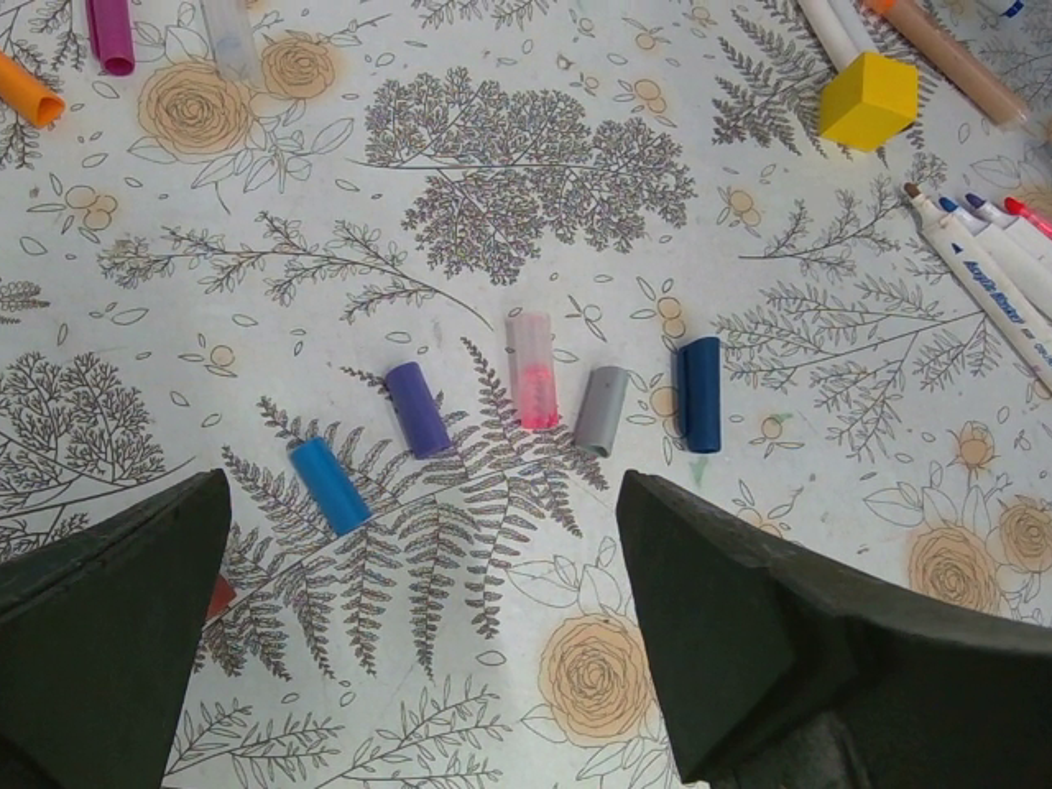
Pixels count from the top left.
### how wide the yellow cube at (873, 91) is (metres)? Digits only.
0.037

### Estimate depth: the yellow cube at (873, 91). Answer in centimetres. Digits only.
28.0

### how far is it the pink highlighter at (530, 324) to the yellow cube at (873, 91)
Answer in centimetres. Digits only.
17.7

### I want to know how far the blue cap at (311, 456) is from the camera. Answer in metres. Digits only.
0.220

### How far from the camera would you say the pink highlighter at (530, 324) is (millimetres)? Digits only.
246

